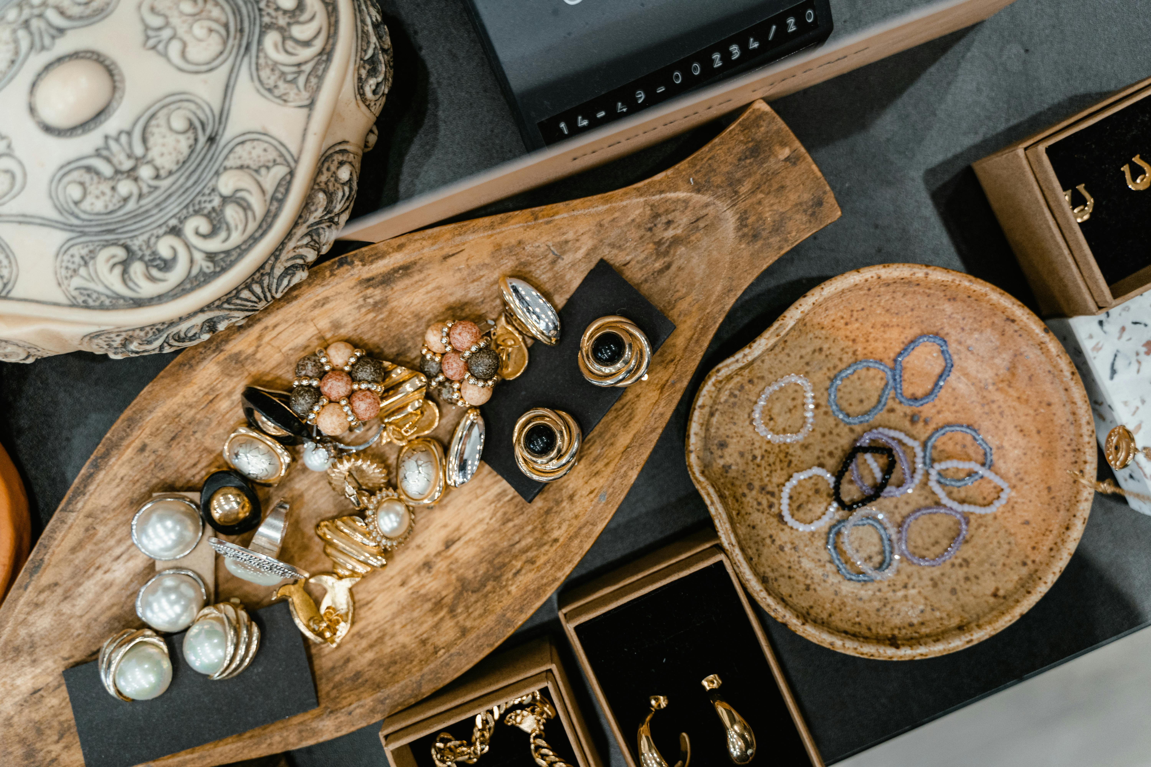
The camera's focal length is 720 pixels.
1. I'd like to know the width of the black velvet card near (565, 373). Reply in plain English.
To fit around the black velvet card near (565, 373), the fingers should spread 0.027 meters.
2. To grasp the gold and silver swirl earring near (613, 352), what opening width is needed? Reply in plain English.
In reality, the gold and silver swirl earring near (613, 352) is 0.019 meters wide.
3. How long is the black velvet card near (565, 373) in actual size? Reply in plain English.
The actual length of the black velvet card near (565, 373) is close to 0.062 meters.
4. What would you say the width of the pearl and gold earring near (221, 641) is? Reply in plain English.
The estimated width of the pearl and gold earring near (221, 641) is 0.021 meters.
